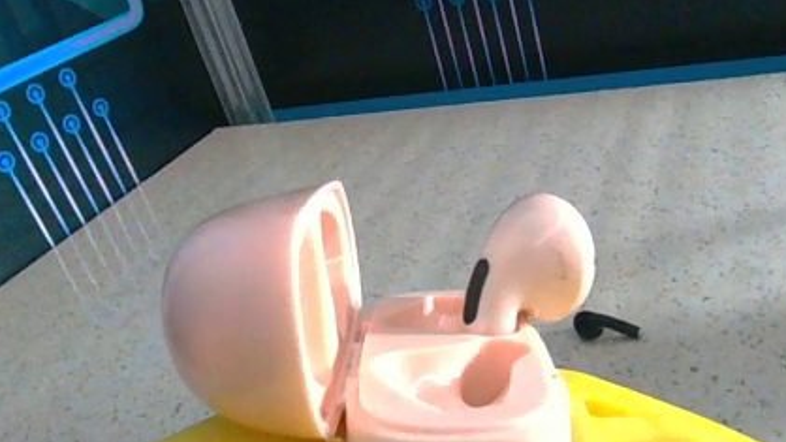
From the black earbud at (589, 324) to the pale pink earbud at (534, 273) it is 29 centimetres.
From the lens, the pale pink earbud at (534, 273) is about 8 centimetres away.
